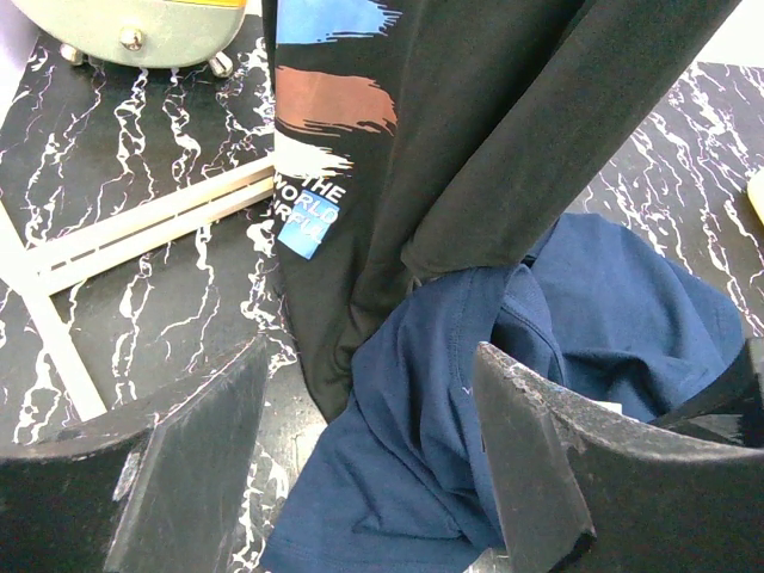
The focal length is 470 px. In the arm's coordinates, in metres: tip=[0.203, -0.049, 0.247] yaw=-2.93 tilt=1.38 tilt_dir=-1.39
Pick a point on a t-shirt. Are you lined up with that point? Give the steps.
T-shirt: at (444, 125)
Spot straight below the gripper: (322, 457)
Offset right in the picture: about 0.043 m
Offset up in the picture: about 0.139 m
Picture right, in the arm's axes = (cos(yaw), sin(yaw)) = (cos(-2.93), sin(-2.93)) = (-0.978, -0.210)
Picture up, in the arm's axes = (-sin(yaw), cos(yaw)) = (0.210, -0.978)
Move = offset right * picture right + offset up * picture up = 0.043 * (-0.978, -0.210) + 0.139 * (0.210, -0.978) = (-0.013, -0.145) m
Target = tip + move = (0.203, -0.049) + (-0.013, -0.145) = (0.190, -0.194) m
Distance to move = sqrt((-0.013)^2 + (-0.145)^2) = 0.146 m
Lined up (within 0.02 m)? 0.146 >= 0.02, so no
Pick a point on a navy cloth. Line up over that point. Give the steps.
Navy cloth: at (390, 496)
Spot straight below the gripper: (322, 457)
Offset right in the picture: about 0.049 m
Offset up in the picture: about -0.025 m
Picture right, in the arm's axes = (cos(yaw), sin(yaw)) = (cos(-2.93), sin(-2.93)) = (-0.978, -0.210)
Picture up, in the arm's axes = (-sin(yaw), cos(yaw)) = (0.210, -0.978)
Move = offset right * picture right + offset up * picture up = 0.049 * (-0.978, -0.210) + (-0.025) * (0.210, -0.978) = (-0.053, 0.014) m
Target = tip + move = (0.203, -0.049) + (-0.053, 0.014) = (0.150, -0.035) m
Distance to move = sqrt((-0.053)^2 + 0.014^2) = 0.055 m
Lined up already (within 0.02 m)? 0.055 >= 0.02, so no
